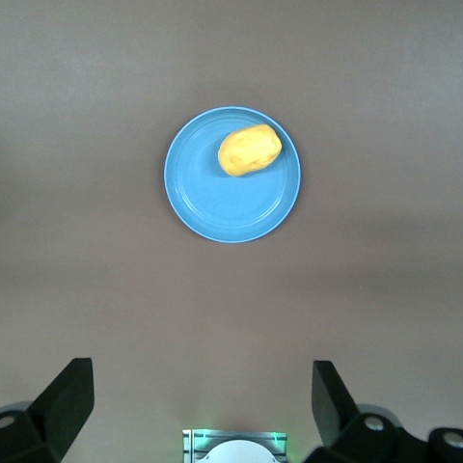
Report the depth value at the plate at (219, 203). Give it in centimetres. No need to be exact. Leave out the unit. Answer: 57
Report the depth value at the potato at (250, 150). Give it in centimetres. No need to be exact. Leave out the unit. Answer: 51
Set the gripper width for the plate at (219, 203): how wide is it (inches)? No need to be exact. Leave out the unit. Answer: 8
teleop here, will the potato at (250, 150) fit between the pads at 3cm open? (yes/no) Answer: No.
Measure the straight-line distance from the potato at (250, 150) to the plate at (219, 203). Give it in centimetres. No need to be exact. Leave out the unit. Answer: 10
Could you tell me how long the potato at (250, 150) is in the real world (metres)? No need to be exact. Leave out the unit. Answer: 0.09
